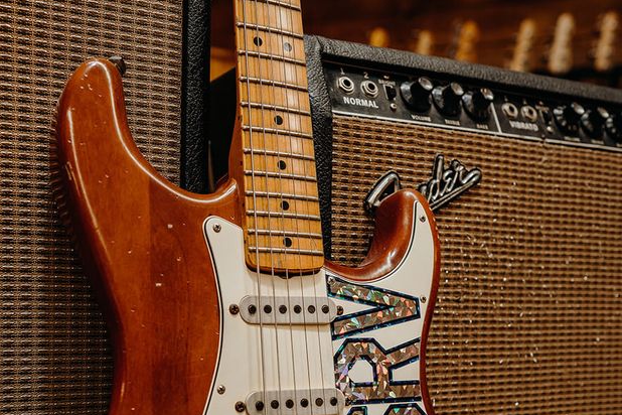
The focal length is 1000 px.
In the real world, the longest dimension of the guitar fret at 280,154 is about 5.3 cm.
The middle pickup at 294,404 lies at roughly 67.0 cm from the camera.
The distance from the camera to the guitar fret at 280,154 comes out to 70.6 cm.
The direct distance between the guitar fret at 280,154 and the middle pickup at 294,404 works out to 17.7 cm.
